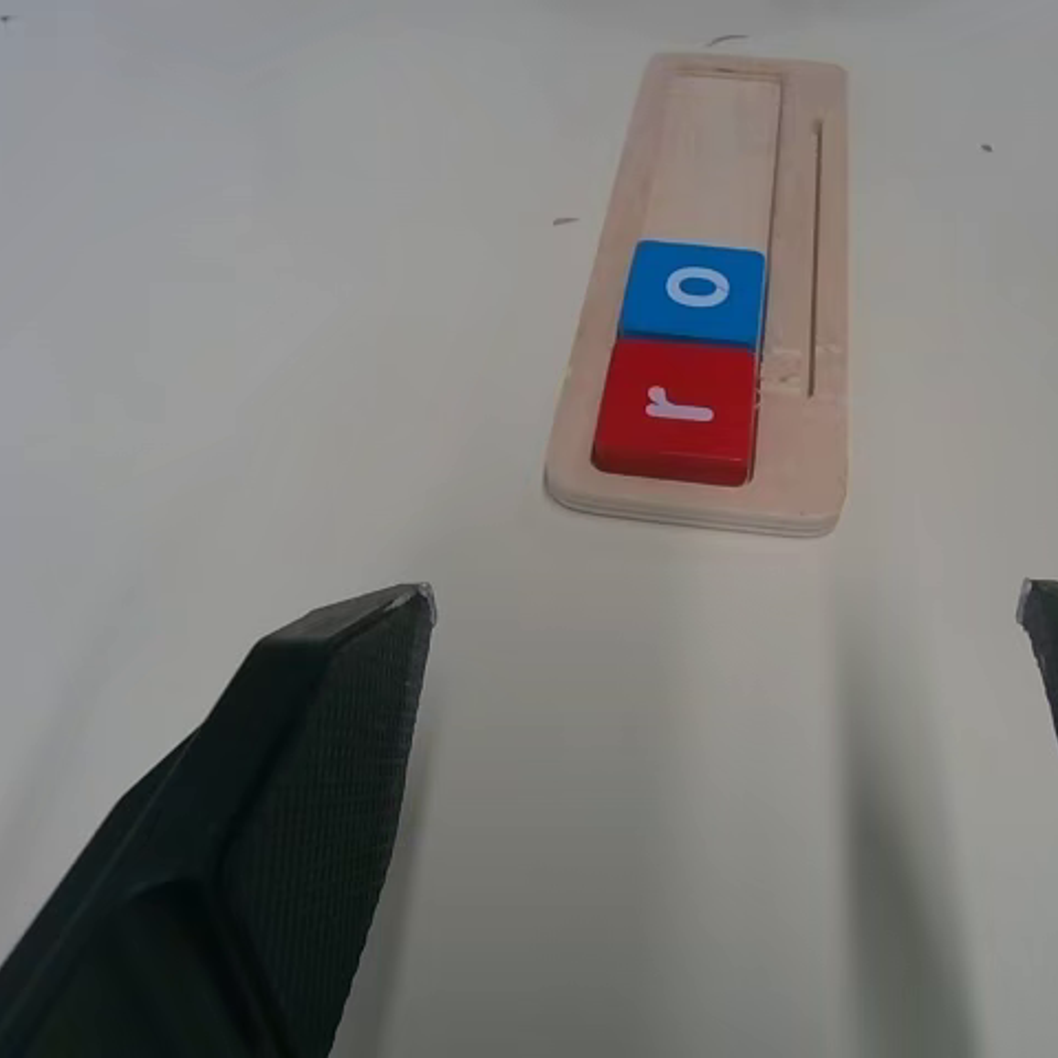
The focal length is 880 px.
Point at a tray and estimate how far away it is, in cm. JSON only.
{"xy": [717, 144], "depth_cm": 24.1}
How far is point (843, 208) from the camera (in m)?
0.222
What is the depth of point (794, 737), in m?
0.149
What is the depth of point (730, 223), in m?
0.220
